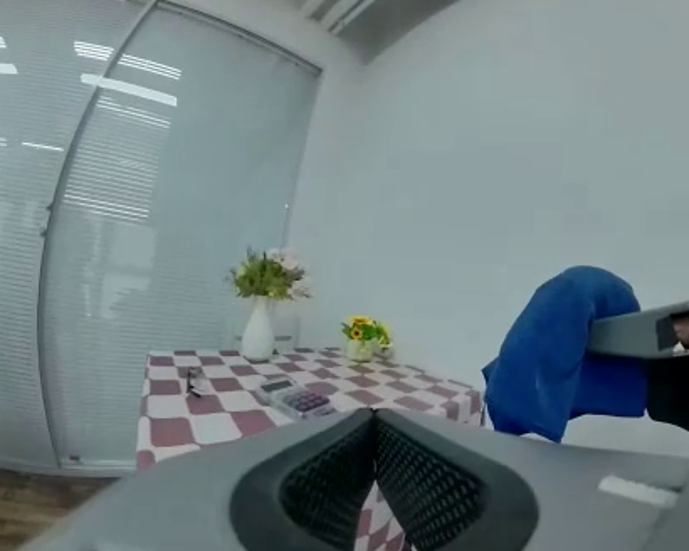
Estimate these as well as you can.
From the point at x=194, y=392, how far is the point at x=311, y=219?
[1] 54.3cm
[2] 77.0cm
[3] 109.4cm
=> 3
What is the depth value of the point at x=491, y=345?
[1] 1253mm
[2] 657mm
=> 2
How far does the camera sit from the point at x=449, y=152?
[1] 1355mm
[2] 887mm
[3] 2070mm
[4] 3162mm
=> 2
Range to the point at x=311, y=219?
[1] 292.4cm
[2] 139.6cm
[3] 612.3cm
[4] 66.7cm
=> 2
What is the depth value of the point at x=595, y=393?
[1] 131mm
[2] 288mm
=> 1
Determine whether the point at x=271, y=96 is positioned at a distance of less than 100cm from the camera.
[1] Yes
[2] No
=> 2
